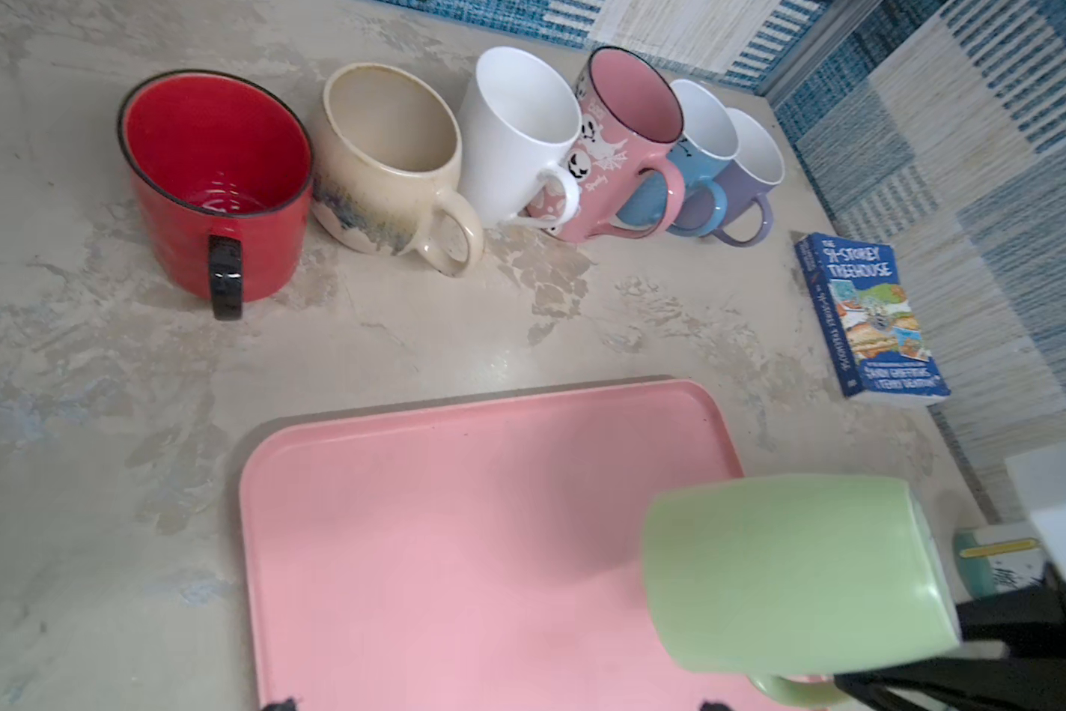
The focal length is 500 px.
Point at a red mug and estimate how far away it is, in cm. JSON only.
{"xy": [215, 146], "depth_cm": 29.9}
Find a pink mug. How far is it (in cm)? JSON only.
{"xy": [624, 143], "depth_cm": 36.0}
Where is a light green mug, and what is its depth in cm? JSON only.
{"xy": [793, 574], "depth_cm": 19.9}
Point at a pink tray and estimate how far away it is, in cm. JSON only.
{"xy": [454, 637], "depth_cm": 29.5}
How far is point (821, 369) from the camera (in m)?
0.554
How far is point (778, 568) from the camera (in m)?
0.202
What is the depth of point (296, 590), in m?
0.270
